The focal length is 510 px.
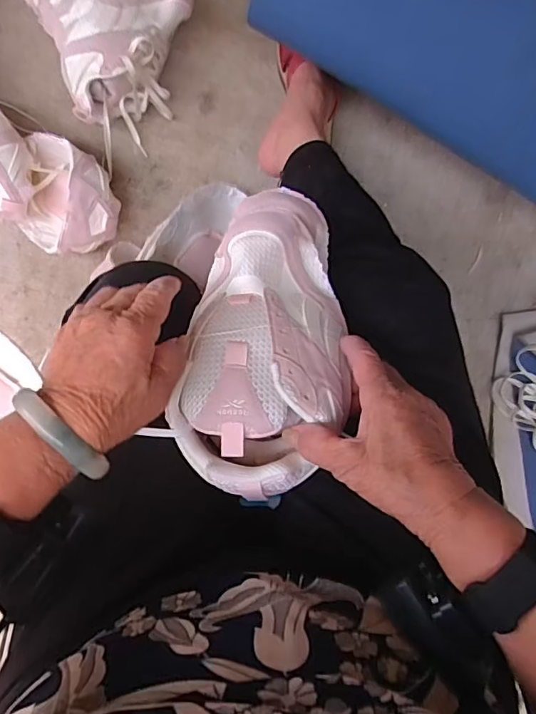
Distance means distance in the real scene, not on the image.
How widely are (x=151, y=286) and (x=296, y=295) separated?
0.120m

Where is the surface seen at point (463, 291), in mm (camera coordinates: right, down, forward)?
(296, -99, 765)

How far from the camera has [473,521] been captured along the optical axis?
0.275 metres

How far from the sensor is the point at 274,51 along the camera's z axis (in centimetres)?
79.3

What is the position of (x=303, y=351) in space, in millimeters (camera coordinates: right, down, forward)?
(25, -4, 352)

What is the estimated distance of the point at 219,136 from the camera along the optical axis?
774 mm

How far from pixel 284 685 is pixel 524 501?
0.628 m

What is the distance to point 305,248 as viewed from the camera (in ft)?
1.327

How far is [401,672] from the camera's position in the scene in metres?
0.274

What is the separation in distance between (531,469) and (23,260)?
82.5cm

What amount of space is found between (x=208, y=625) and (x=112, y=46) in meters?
0.691

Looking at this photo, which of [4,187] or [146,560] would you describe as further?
[4,187]

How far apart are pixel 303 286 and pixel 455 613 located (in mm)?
242

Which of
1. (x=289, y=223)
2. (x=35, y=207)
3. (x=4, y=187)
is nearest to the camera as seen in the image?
(x=289, y=223)

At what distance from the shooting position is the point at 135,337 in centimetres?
28.8

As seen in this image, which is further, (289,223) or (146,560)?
(289,223)

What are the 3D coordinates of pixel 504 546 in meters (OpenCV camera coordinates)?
(0.124, 0.100, 0.266)

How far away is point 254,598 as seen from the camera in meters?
0.305

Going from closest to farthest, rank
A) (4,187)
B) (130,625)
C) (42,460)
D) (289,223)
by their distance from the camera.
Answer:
(42,460)
(130,625)
(289,223)
(4,187)

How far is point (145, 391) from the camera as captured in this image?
0.956 ft

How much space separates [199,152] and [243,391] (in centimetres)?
54.6

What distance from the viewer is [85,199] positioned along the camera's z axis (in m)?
0.669

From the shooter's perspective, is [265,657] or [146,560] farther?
[146,560]
